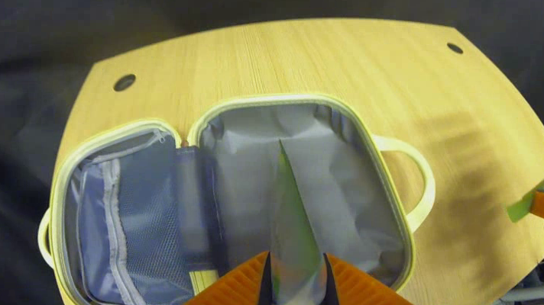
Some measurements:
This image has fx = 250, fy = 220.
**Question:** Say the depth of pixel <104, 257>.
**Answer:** Roughly 0.249 m.

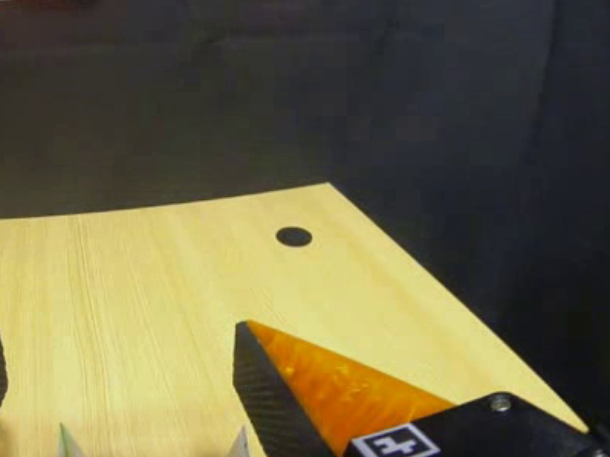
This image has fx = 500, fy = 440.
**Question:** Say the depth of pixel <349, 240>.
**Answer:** Roughly 0.747 m.

